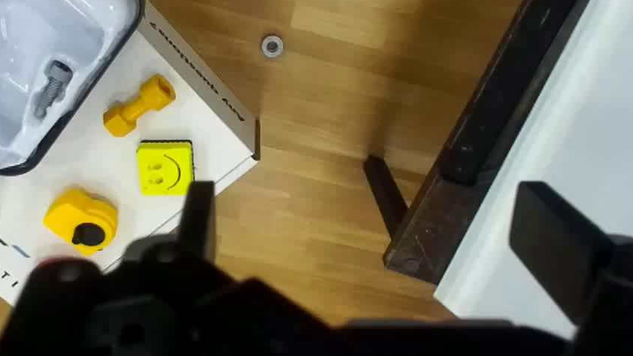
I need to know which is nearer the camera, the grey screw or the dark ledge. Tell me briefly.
The dark ledge, by the look of it.
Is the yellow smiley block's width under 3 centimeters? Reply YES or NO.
NO
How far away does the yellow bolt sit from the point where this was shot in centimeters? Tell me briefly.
Its depth is about 50.4 centimeters.
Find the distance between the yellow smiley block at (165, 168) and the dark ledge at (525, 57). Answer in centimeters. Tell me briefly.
Roughly 32.3 centimeters.
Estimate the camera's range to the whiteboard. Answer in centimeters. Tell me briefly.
Close to 39.4 centimeters.
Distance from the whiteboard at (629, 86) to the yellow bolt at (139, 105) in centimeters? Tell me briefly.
I get 39.3 centimeters.
